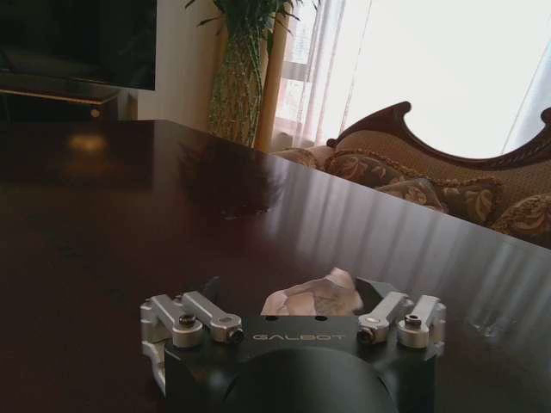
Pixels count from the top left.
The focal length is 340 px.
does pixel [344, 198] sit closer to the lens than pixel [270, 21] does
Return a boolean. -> True
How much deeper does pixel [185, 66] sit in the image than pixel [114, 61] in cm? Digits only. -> 55
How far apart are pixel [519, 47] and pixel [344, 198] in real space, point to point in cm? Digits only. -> 197
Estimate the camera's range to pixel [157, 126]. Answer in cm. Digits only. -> 66
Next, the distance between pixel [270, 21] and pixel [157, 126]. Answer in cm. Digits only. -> 155
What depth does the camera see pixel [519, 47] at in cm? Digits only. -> 175
